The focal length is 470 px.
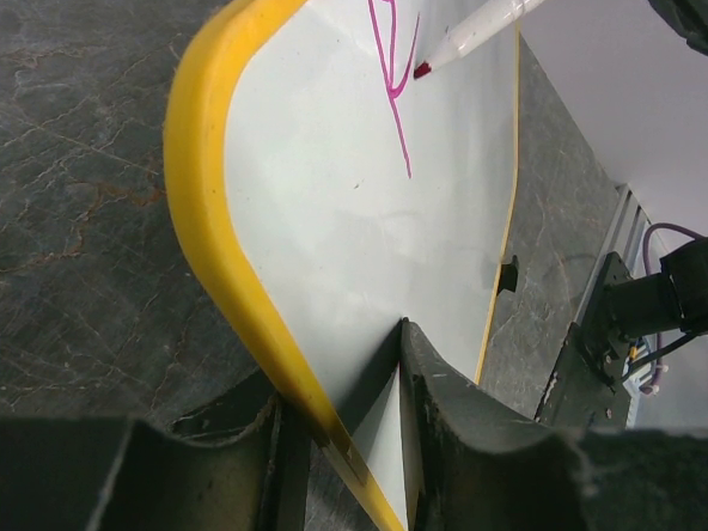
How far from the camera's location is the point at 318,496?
7.6 cm

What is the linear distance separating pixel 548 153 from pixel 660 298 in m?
0.222

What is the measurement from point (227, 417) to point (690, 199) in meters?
0.835

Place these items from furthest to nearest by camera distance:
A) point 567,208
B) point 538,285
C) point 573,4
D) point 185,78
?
point 573,4 > point 567,208 > point 538,285 > point 185,78

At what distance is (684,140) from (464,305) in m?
0.608

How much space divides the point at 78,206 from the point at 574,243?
19.94 inches

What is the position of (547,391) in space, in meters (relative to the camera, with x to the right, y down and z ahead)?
(0.170, 0.111, 0.407)

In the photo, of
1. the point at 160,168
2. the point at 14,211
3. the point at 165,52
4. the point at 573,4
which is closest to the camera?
the point at 14,211

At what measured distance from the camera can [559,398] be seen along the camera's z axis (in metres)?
0.412

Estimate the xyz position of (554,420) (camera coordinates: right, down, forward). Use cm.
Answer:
(17.3, 13.4, 39.6)

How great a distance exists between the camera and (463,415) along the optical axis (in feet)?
0.255

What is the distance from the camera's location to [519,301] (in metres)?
0.426

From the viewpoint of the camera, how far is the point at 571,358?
447mm

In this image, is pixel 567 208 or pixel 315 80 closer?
pixel 315 80

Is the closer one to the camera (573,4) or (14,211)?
(14,211)

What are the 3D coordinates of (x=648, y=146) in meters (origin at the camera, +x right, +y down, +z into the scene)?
(0.438, -0.177, 0.686)

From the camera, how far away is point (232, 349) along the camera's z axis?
0.242 metres

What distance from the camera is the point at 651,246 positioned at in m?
0.717

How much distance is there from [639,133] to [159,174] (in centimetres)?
69.5

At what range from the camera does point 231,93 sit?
68mm

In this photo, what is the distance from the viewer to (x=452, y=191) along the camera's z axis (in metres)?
0.212

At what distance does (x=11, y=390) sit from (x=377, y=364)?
0.149 meters

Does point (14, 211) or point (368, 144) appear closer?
point (368, 144)
